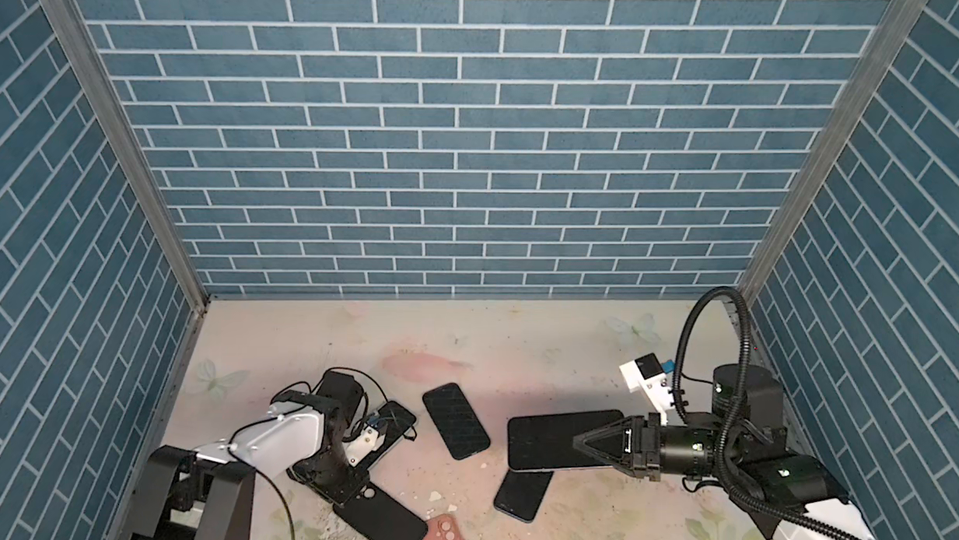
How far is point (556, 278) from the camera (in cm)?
123.2
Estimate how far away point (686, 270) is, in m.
1.223
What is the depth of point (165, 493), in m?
0.489
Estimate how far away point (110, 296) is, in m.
0.954
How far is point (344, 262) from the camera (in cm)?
120.3
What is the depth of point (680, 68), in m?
0.897
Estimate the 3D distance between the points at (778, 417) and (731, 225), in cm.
67.0
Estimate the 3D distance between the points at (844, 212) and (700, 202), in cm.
23.1
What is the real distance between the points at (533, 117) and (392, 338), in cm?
49.2
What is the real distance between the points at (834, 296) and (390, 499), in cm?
83.5
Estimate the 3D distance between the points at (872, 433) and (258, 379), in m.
1.055
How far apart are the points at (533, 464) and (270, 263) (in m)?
0.760
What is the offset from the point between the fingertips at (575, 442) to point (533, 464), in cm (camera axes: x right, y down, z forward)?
-5.1, 2.8, 0.7
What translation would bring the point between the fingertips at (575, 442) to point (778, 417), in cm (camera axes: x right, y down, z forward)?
18.3, -4.5, -12.0
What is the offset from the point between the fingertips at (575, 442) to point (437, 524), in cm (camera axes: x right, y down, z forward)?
-17.5, 16.3, 20.4
